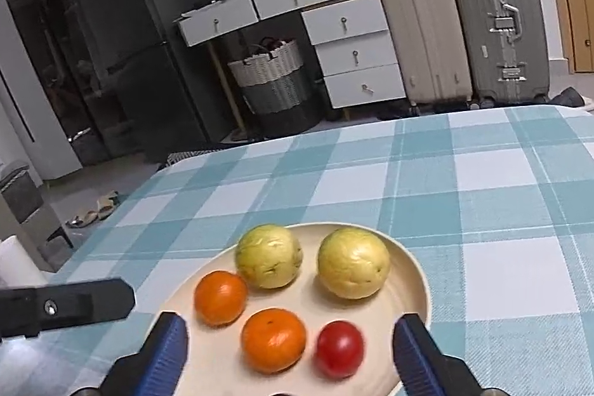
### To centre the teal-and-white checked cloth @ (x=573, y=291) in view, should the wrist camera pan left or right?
right

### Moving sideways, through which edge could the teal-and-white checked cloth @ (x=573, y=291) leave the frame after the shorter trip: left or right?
right

